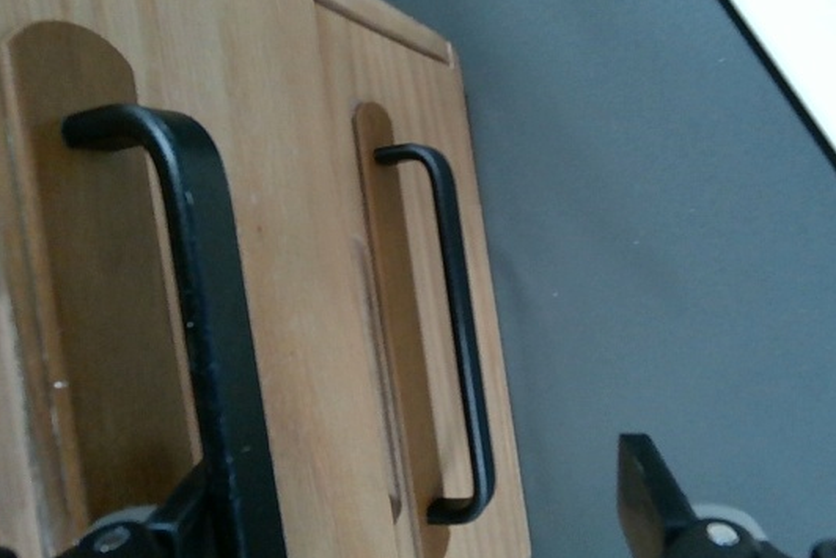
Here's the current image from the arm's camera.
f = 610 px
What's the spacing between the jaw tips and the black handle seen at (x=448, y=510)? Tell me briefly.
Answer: About 13.1 centimetres from the black handle seen at (x=448, y=510).
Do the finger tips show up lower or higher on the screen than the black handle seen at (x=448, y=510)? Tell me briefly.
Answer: In the image, the finger tips appear higher than the black handle seen at (x=448, y=510).
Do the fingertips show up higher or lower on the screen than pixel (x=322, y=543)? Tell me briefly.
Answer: The fingertips are higher in the photo.
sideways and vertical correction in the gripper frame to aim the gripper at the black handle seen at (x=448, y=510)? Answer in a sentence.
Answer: To center the black handle seen at (x=448, y=510) on the tool axis, the gripper moves 0.1 centimetres left and 8.2 centimetres down.
